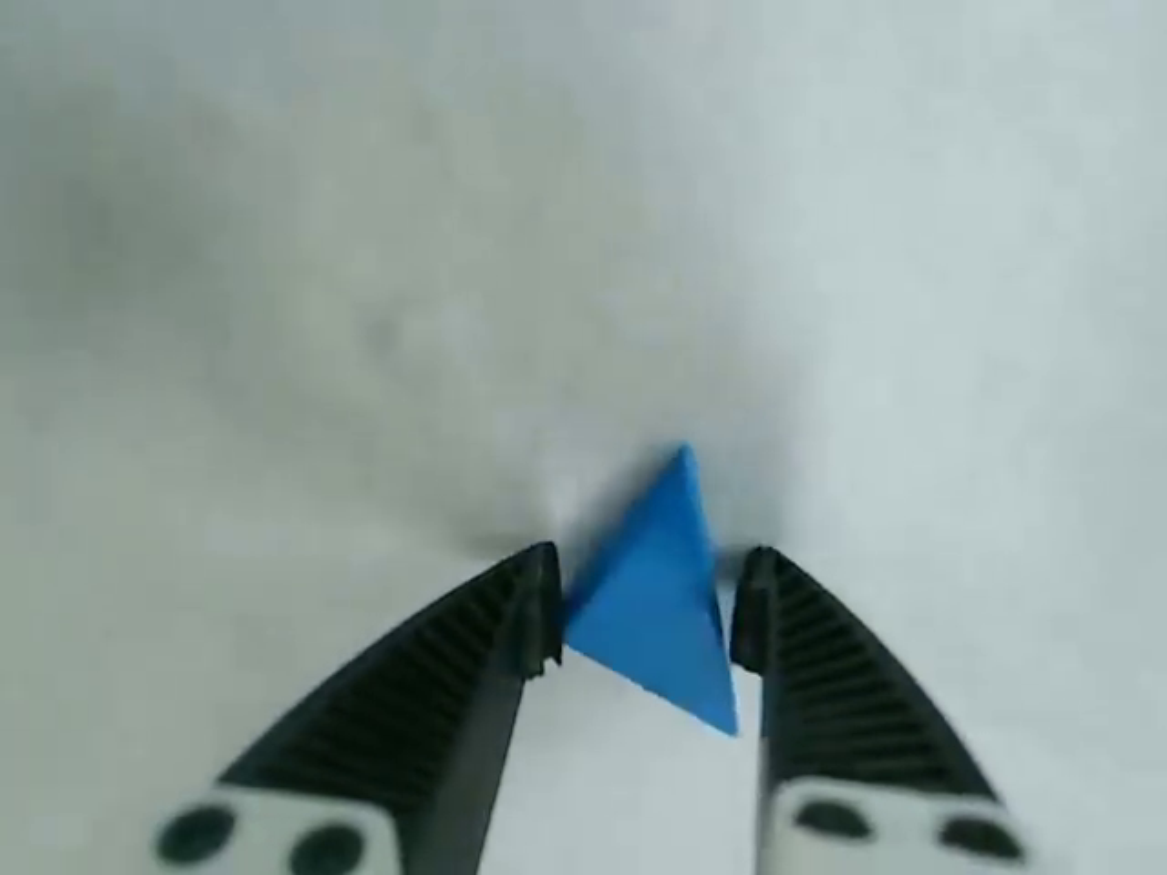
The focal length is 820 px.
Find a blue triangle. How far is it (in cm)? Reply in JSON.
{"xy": [659, 638], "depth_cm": 12.1}
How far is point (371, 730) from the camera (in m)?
0.088
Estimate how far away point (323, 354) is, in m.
0.115
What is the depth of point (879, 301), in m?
0.110
